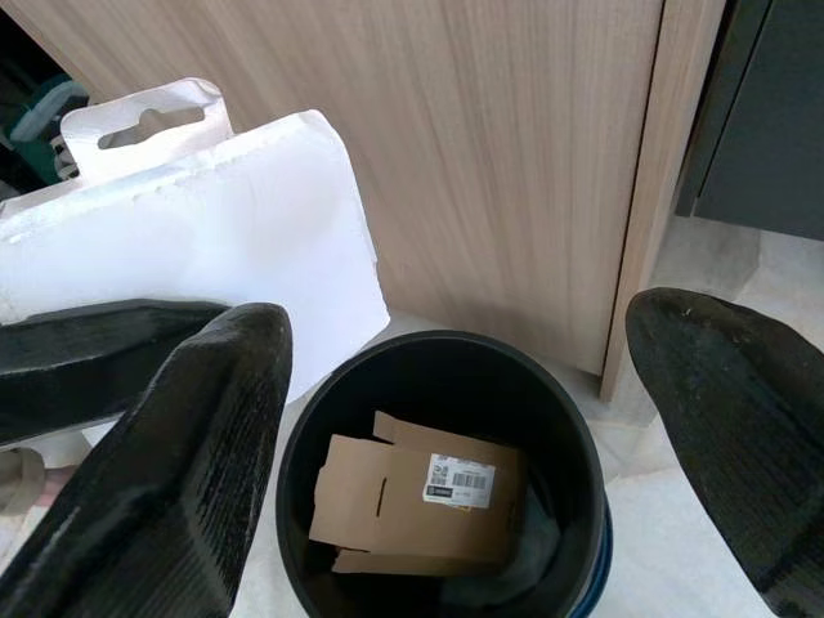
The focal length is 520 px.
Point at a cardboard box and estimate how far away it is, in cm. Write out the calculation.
Pixel: (428, 502)
Endpoints: (408, 574), (428, 429)
Apparent size = sqrt((428 - 408)^2 + (574 - 429)^2) = 146 px
True size: about 15.4 cm
Depth = focal length * true size / apparent size = 520 * 15.4 / 146 = 54.8 cm
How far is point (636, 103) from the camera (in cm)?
26.1
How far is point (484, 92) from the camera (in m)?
0.30
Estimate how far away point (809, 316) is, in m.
0.69
